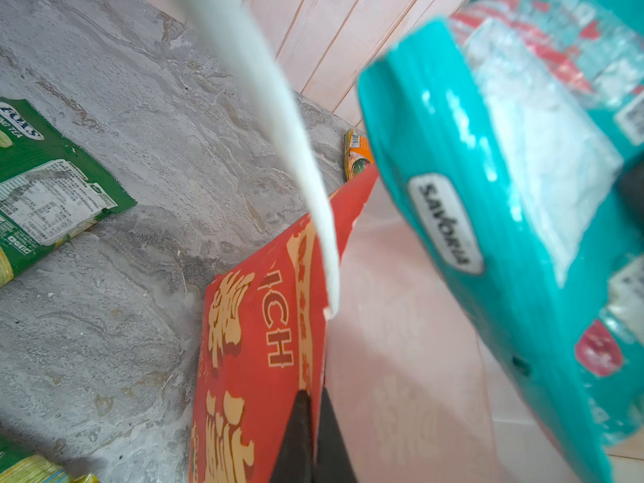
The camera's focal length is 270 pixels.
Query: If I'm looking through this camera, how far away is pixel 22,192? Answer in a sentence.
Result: Pixel 22,192 sits 8.9 in from the camera.
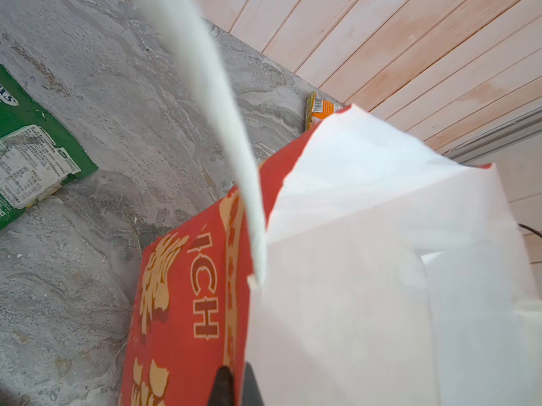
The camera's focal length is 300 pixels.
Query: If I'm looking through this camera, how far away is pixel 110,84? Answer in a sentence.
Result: Pixel 110,84 sits 14.0 in from the camera.
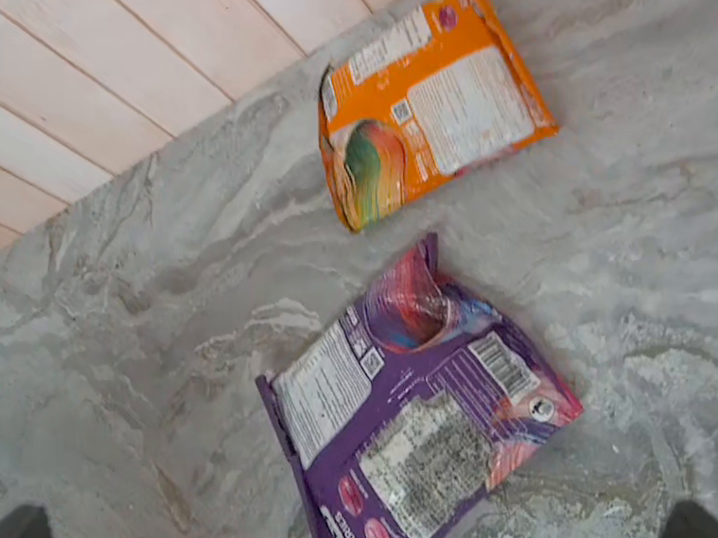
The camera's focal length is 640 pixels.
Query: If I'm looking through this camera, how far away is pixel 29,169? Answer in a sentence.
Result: Pixel 29,169 sits 22.6 in from the camera.
